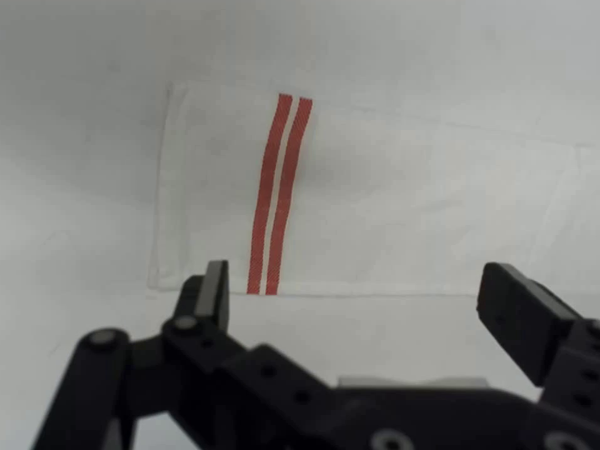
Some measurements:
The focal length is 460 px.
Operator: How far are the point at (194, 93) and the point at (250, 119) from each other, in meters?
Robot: 0.038
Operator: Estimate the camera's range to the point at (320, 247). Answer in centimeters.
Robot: 34.5
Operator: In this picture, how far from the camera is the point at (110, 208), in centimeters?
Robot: 27.6
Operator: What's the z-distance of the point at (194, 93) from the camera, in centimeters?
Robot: 27.4
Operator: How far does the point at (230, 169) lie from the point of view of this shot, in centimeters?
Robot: 29.8
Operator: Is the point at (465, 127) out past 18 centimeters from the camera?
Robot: yep
